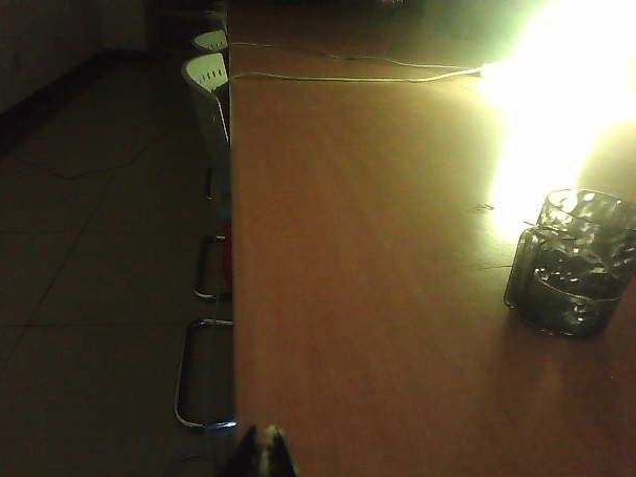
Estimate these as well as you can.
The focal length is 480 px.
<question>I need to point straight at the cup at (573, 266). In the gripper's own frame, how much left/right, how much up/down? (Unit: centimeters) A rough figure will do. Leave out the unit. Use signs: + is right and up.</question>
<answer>[+20, -10]</answer>
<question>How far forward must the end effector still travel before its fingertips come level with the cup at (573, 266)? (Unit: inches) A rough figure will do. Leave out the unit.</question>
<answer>9</answer>
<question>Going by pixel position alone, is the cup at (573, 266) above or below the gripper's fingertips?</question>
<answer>above</answer>
